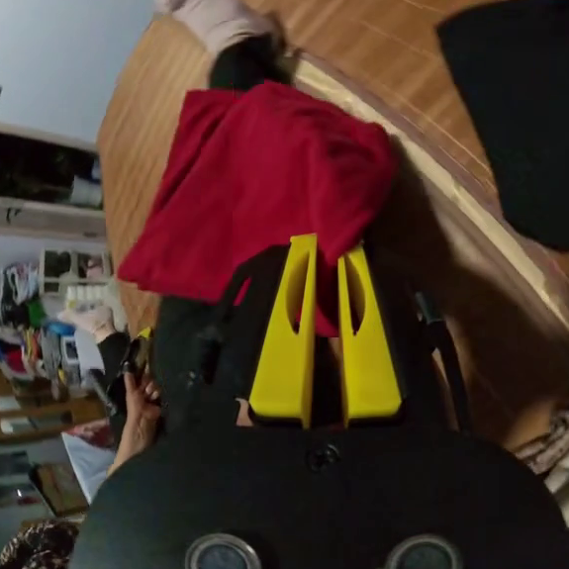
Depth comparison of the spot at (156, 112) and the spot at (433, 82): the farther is the spot at (156, 112).
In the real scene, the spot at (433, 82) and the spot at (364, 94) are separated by 0.085 meters, point to point.
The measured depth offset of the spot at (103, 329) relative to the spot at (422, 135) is 0.795 meters.
